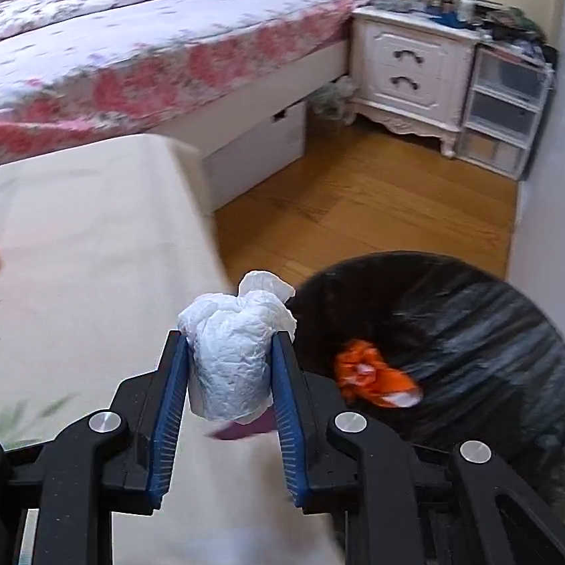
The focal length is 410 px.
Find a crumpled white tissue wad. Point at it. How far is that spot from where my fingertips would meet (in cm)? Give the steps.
Where the fingertips would meet: at (234, 357), depth ≈ 12.9 cm
Crumpled white tissue wad: at (232, 366), depth ≈ 11.1 cm
Forward = object depth - fingertip depth = 11.1 - 12.9 = -1.8 cm
Right of the fingertips ≈ -0.1 cm
Down from the fingertips ≈ -0.2 cm
Straight-line distance = √(forward² + right² + down²) = √((-1.8)² + (-0.1)² + (-0.2)²) = 1.8 cm
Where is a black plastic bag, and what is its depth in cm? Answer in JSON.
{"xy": [496, 346], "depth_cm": 29.9}
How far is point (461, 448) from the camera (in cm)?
6.5
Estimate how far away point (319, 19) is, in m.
1.33
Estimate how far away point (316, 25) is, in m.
1.32
